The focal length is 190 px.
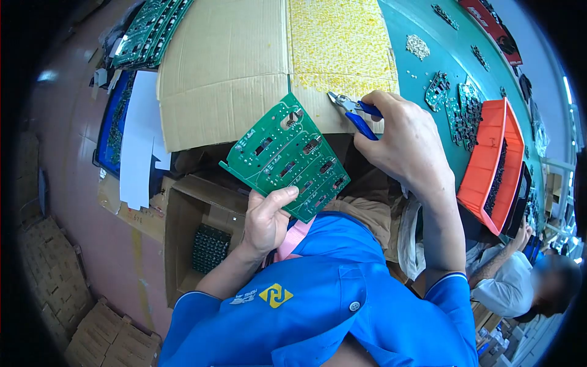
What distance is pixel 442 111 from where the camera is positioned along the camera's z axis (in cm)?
25.5

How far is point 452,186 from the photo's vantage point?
16.0cm

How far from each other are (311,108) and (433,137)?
16.0 cm

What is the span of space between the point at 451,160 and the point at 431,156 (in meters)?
0.23

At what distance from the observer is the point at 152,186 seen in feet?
1.69

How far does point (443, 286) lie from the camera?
0.654ft

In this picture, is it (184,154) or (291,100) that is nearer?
(291,100)

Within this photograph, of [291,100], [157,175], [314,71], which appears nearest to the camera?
[291,100]

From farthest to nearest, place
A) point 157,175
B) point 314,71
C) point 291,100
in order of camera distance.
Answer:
point 157,175 → point 314,71 → point 291,100

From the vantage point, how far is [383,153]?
0.18 m

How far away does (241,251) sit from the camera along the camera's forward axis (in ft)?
0.82

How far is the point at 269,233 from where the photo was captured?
0.745 feet

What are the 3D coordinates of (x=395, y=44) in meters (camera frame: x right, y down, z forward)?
(0.159, -0.263, 0.216)

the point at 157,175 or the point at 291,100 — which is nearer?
the point at 291,100

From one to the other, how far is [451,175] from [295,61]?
0.25m

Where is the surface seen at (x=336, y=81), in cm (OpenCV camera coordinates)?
(4.7, -16.2, 22.8)

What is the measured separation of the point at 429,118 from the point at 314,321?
0.23 metres

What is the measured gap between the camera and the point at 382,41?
0.21 meters

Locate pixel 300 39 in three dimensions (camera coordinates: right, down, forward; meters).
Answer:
(-0.004, -0.227, 0.204)

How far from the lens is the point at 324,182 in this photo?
284mm

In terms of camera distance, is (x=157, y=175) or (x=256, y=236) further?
(x=157, y=175)

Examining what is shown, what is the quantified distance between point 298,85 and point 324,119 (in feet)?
0.20

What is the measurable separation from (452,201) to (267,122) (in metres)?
0.22
